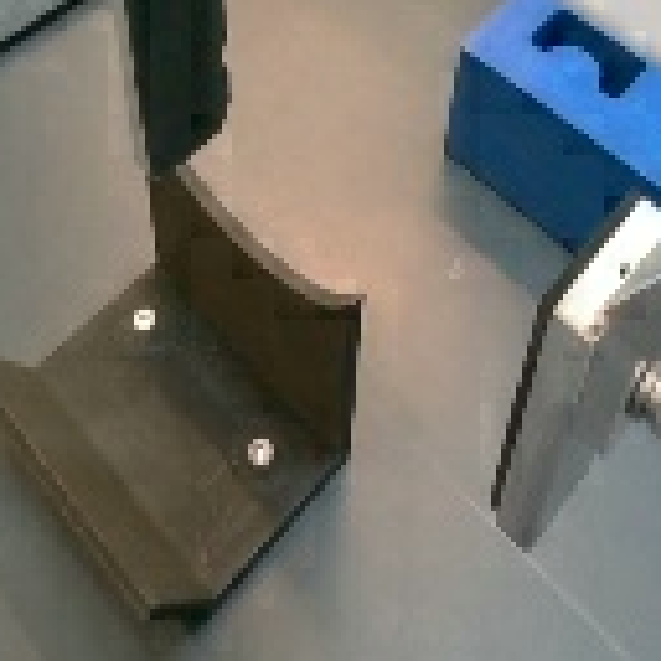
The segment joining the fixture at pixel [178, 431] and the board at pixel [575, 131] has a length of 21 cm.
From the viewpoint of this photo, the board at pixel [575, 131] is 38 cm away.
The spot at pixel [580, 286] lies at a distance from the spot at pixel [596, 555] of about 24 cm.
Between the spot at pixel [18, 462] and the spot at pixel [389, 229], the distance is 20 cm.
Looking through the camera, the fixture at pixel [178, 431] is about 34 cm away.
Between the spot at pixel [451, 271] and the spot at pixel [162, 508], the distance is 17 cm.
